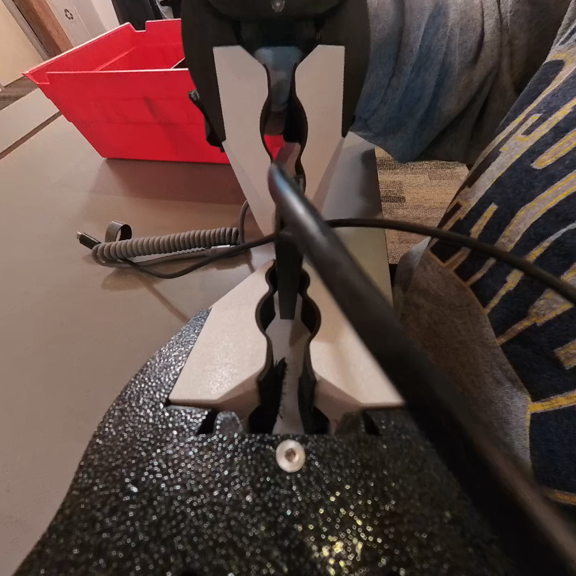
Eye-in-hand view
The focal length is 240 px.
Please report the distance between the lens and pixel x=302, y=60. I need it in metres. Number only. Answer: 0.130
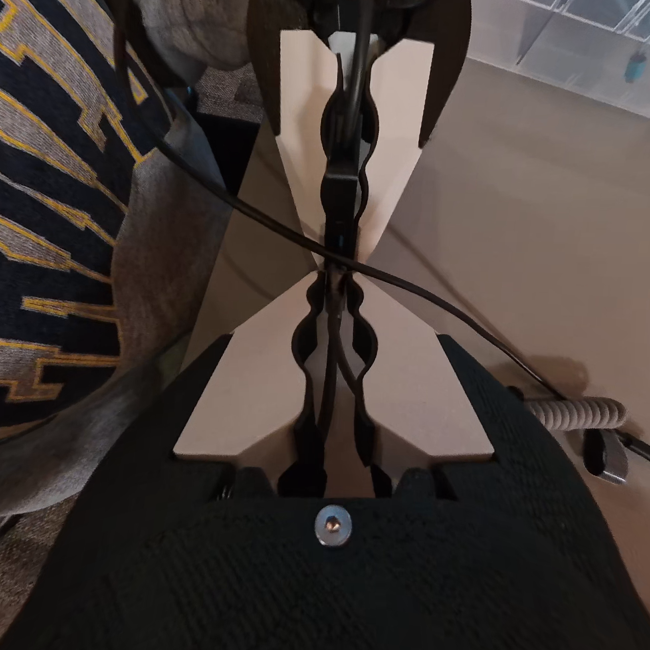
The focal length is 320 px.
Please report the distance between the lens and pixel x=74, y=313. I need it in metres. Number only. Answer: 0.159
